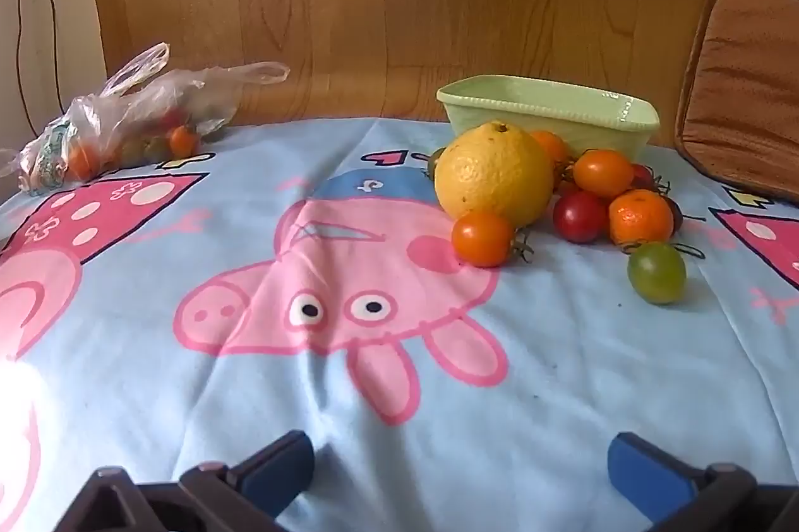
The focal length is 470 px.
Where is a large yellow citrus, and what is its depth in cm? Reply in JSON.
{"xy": [492, 169], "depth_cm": 23.2}
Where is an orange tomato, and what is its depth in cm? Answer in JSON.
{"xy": [481, 237], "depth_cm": 22.3}
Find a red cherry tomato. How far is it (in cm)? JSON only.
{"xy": [580, 214], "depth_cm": 24.6}
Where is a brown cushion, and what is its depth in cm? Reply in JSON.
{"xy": [794, 106], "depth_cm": 41.7}
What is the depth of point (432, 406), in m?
0.166
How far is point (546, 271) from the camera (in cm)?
23.3
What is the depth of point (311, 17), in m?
0.416
